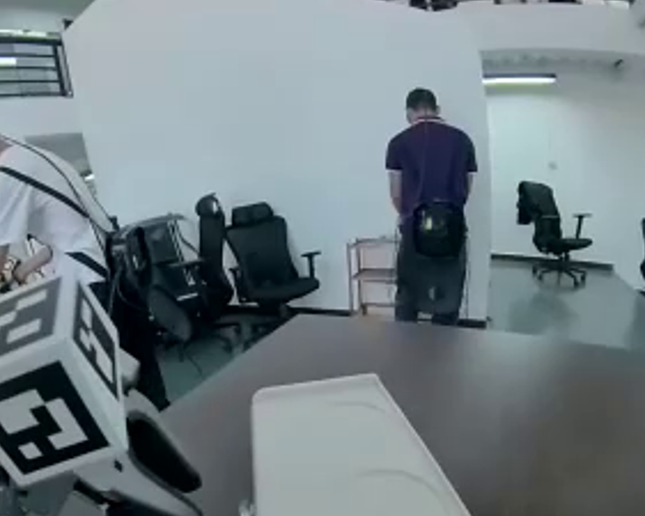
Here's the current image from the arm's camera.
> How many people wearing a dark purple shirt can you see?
There is one person in a dark purple shirt.
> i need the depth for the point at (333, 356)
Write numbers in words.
six hundred fifteen millimetres
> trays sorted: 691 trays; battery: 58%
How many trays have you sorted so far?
I have sorted 691 trays so far.
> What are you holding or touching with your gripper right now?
I can't see my gripper holding or touching anything in this view.
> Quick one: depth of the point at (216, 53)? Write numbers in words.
two thousand nine hundred fifty-seven millimetres
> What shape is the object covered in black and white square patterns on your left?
A cube
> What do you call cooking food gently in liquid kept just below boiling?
Simmering
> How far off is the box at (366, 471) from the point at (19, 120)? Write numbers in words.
four thousand seven hundred ninety-one millimetres
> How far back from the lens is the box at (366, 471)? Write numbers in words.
two hundred twenty-eight millimetres
